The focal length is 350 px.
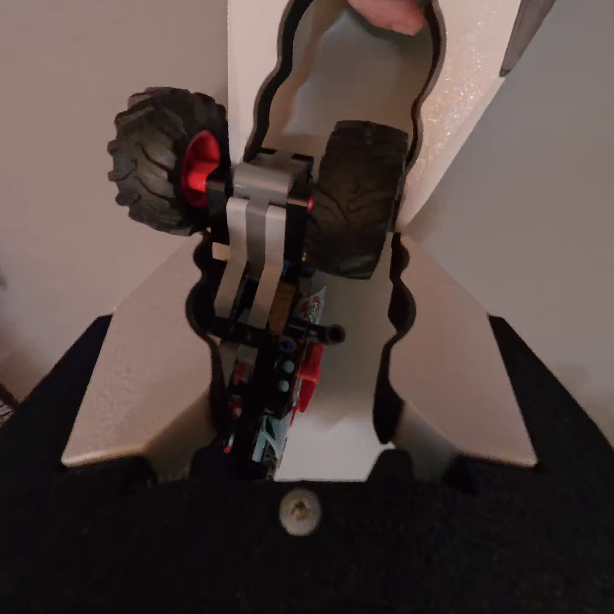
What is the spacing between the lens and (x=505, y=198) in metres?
0.20

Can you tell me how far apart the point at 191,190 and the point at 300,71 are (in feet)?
0.38

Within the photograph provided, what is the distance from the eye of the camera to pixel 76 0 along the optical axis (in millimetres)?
190

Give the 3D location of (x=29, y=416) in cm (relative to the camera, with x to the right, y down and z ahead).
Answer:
(-5.2, 2.0, 6.9)

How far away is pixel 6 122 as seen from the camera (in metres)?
0.20

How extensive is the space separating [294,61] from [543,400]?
20.6 cm

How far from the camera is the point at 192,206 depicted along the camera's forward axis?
0.434ft

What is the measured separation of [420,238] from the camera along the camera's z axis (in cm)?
20.2

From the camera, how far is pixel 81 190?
0.21 metres

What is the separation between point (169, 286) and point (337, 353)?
5.25 inches

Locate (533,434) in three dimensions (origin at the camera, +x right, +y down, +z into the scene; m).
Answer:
(0.041, 0.023, 0.068)

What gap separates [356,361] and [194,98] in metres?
0.16

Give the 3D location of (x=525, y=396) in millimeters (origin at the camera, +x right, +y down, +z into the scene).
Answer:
(44, 17, 74)

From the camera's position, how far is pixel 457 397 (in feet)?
0.24

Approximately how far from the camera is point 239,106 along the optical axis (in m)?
0.12

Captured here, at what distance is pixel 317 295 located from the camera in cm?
19.0

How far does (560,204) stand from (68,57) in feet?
0.99
